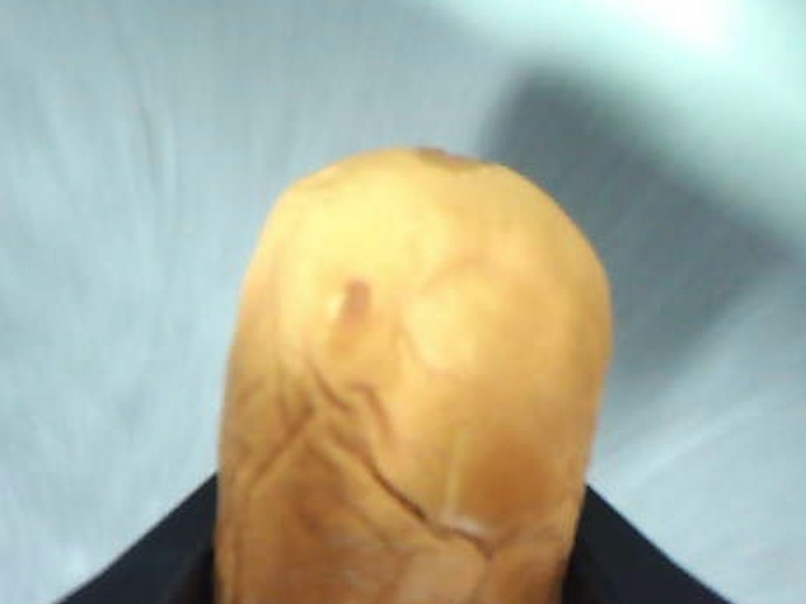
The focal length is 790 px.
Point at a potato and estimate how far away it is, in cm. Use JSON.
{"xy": [418, 360], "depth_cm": 8.6}
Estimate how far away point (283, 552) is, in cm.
8.8
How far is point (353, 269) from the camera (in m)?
0.09
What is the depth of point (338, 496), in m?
0.09
